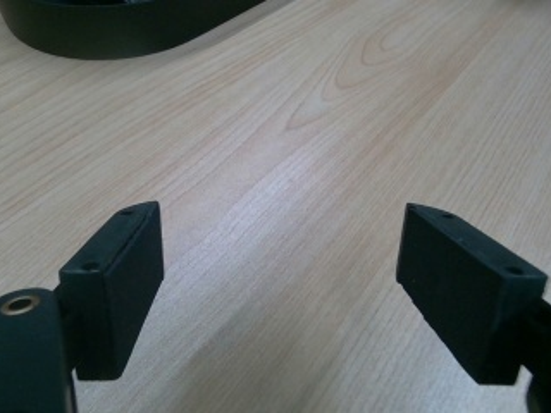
The range from the camera to pixel (548, 123) is 205 mm.
From the camera's viewpoint, the closer of pixel (78, 198) and pixel (37, 23) is pixel (78, 198).
Pixel (465, 73) lies at roughly 226 mm from the camera.
In the real scene, pixel (200, 174) and pixel (80, 110) are separated by 77 mm, point to point.
In camera coordinates, pixel (472, 265) has a depth of 76 mm.
A straight line from pixel (37, 23) to pixel (472, 265) would be 236 mm long.
